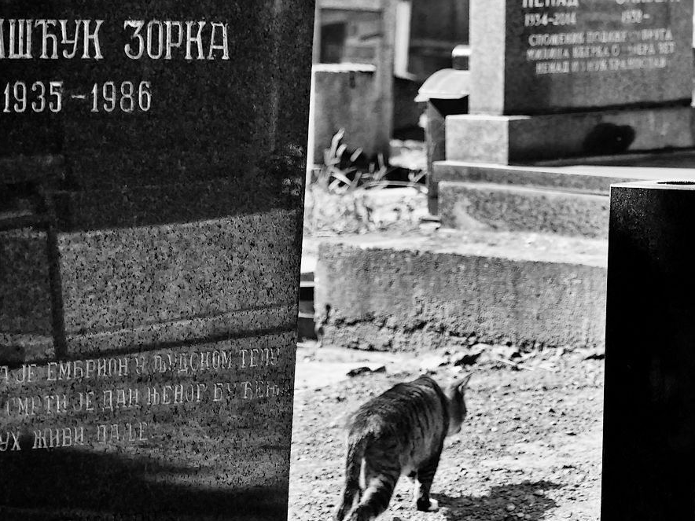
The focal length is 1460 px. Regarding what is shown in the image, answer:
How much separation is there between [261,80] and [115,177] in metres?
0.51

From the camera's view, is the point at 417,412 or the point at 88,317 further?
the point at 417,412

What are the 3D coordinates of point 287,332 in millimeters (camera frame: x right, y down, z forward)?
(-169, 201, 4110)

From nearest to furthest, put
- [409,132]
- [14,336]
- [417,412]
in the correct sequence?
1. [14,336]
2. [417,412]
3. [409,132]

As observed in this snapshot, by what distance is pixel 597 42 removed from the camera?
26.7 ft

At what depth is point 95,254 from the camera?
145 inches

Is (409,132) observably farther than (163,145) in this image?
Yes

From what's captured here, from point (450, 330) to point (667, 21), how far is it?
258 cm

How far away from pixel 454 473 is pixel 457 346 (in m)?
1.57

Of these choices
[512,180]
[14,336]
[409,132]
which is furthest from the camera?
[409,132]

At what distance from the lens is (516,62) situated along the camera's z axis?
784 centimetres

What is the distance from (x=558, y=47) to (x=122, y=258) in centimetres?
472

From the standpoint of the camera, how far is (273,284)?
159 inches

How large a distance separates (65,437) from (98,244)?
0.49 m

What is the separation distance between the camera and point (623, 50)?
27.2 ft

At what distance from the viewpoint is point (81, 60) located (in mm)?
3590

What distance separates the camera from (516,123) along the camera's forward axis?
7773mm

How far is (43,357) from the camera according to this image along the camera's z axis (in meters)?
3.64

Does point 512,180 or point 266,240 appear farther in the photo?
point 512,180

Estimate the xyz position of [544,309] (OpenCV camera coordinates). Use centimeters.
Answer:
(91, 23, 676)

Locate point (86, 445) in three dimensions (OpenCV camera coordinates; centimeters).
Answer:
(-66, 47, 373)

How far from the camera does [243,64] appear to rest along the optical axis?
3.89 metres

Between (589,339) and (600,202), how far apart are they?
86 centimetres
